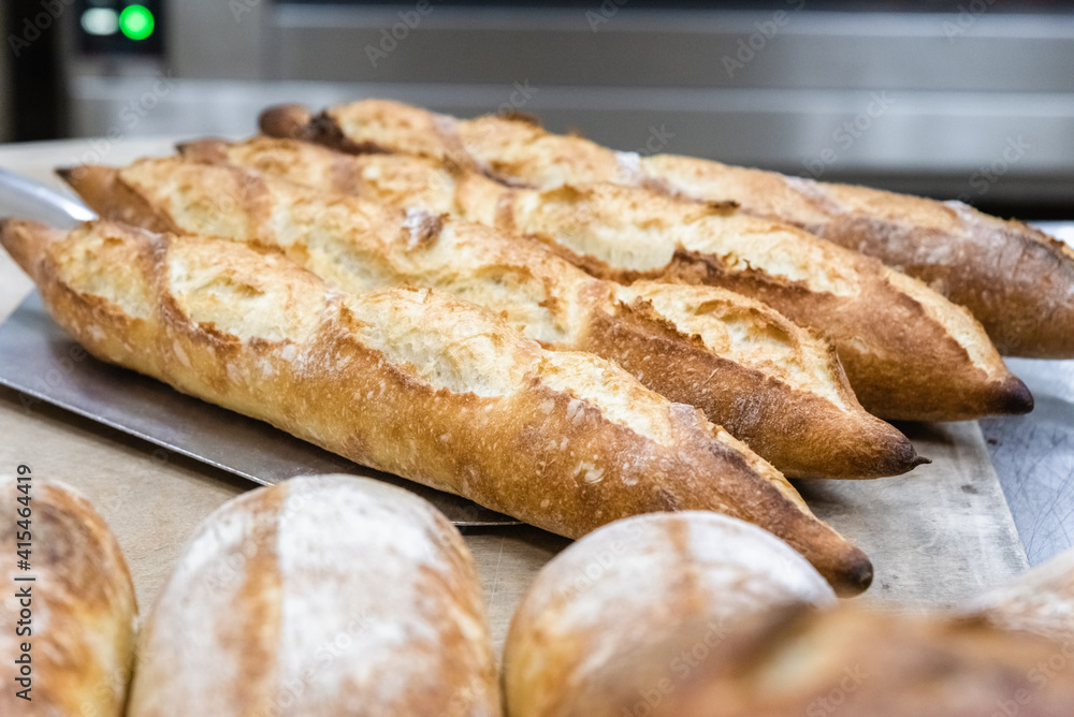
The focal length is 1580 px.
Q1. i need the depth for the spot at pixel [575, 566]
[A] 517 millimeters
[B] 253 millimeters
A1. A

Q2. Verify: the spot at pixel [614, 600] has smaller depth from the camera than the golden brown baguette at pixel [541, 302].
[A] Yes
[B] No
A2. A

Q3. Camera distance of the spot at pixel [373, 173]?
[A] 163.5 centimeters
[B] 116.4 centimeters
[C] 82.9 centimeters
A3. C

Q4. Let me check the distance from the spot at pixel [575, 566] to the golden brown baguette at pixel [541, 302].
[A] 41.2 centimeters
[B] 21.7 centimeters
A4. B

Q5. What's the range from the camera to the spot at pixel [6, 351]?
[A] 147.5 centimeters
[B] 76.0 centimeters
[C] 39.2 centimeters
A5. B

